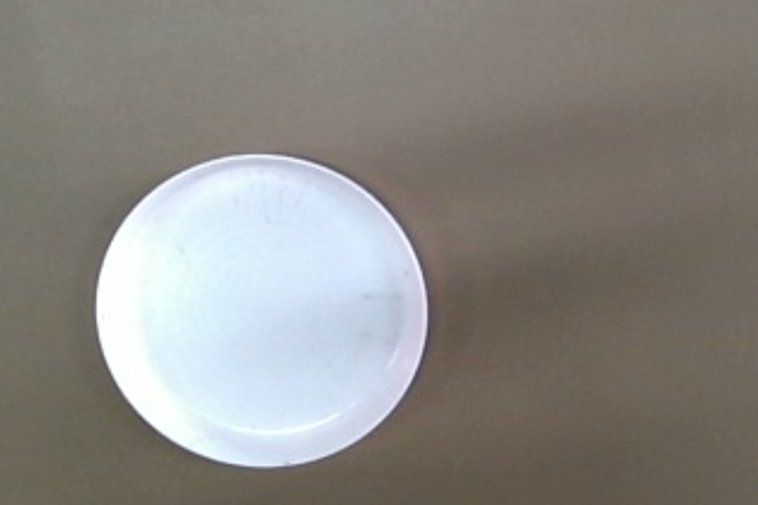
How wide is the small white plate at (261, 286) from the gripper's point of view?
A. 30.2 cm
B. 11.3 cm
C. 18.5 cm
C. 18.5 cm
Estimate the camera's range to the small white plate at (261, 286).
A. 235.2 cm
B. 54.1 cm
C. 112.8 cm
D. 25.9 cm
B. 54.1 cm
